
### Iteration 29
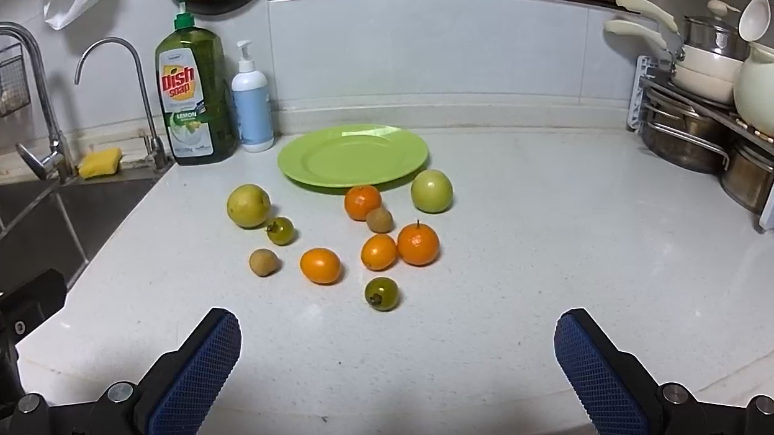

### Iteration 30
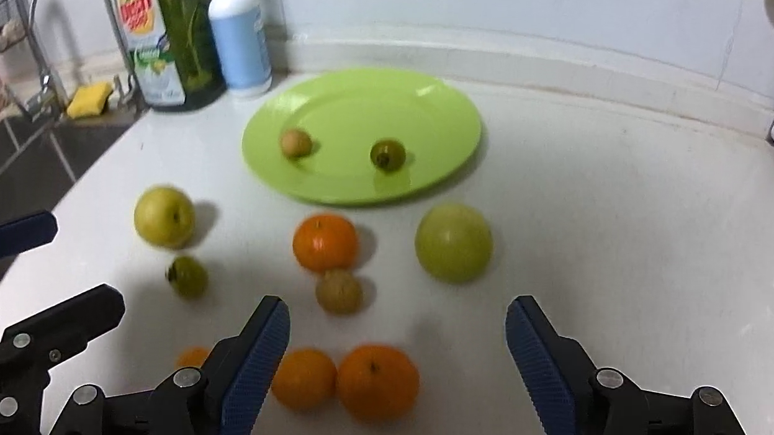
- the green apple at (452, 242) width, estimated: 1.9 inches
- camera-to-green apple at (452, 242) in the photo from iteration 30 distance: 8.5 inches
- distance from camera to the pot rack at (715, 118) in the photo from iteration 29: 17.8 inches
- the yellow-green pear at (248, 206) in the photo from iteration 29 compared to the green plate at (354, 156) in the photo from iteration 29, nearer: the yellow-green pear
